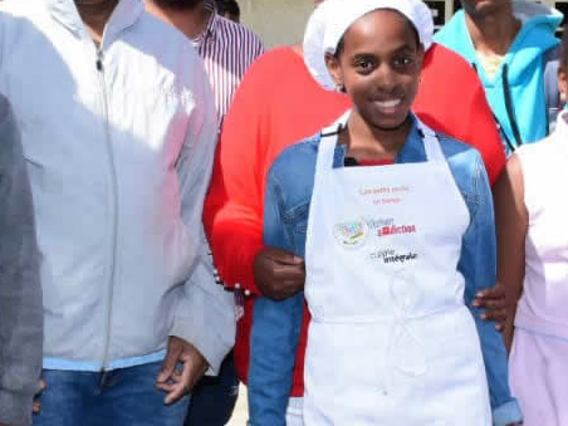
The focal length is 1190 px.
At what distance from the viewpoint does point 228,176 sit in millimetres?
2783

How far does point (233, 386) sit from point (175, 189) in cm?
76

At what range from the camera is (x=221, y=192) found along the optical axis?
9.53ft

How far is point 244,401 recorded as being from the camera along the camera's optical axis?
224 inches

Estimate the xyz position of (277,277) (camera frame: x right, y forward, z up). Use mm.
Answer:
(-12, 2472, -133)

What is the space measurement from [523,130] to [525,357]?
73 cm

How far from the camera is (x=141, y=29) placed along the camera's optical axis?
2903mm

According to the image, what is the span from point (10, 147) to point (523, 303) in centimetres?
121

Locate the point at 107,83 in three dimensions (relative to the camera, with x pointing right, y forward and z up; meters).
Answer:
(-0.40, 2.78, 0.29)

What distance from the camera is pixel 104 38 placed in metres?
2.82

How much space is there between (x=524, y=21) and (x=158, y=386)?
1459 mm

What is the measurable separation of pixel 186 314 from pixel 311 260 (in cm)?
56

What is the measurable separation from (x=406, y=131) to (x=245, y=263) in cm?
46

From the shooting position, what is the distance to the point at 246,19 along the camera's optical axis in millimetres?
17410

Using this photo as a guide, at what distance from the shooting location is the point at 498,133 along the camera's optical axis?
2.83m

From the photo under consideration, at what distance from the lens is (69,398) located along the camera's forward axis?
9.11 feet

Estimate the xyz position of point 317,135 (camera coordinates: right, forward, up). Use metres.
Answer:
(0.07, 2.58, 0.17)

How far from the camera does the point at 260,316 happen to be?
2587 millimetres
